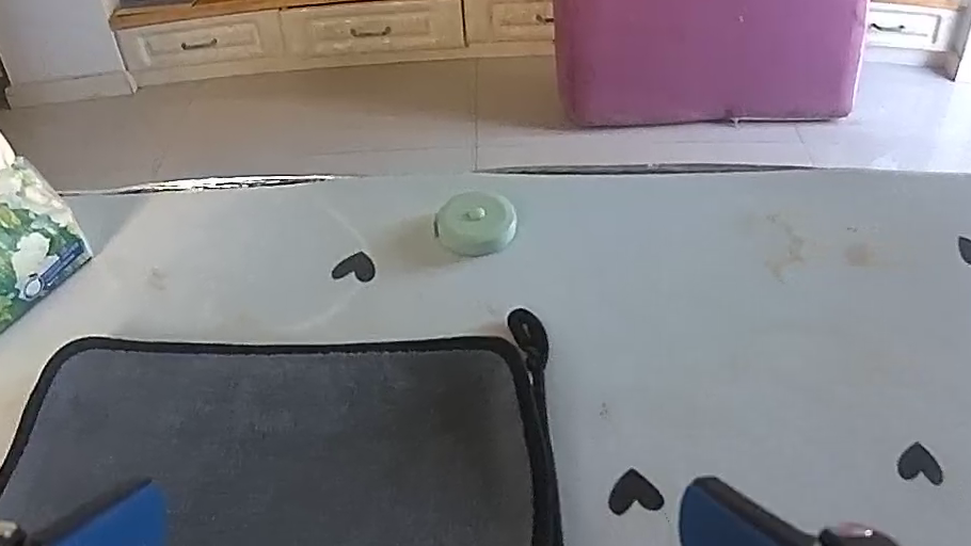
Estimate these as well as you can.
In the wrist camera image, which vertical direction is the grey towel at pixel (306, 487) from the small green disc? Reply with down or up.
down
Quick one: in the image, is the small green disc right of the grey towel at pixel (306, 487) or left of it?
right
I'm curious, is the small green disc narrower than 30 mm? Return a boolean.
false
